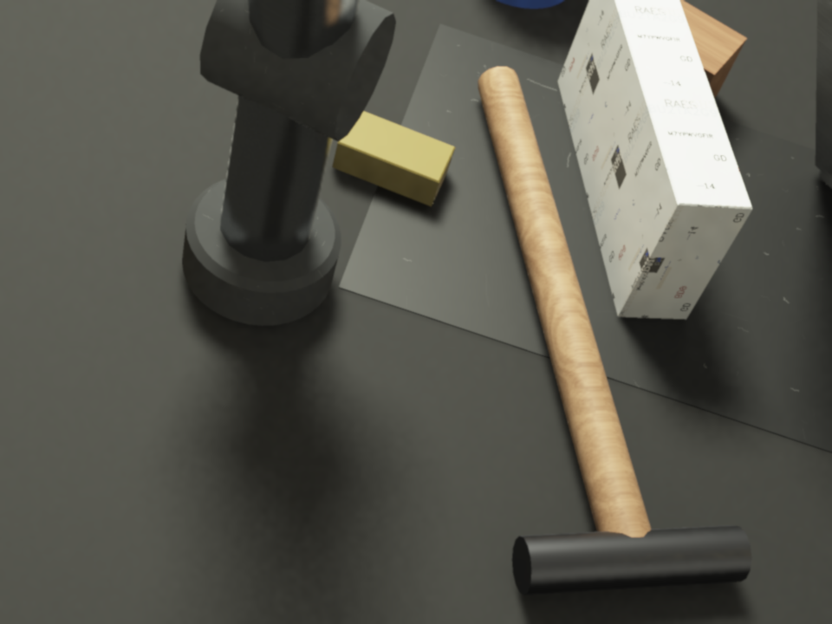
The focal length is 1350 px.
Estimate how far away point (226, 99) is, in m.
0.79
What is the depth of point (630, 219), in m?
0.73
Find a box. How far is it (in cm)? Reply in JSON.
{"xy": [394, 158], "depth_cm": 75.4}
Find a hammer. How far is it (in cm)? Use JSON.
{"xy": [588, 405], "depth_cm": 67.3}
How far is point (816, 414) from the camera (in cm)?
73.2
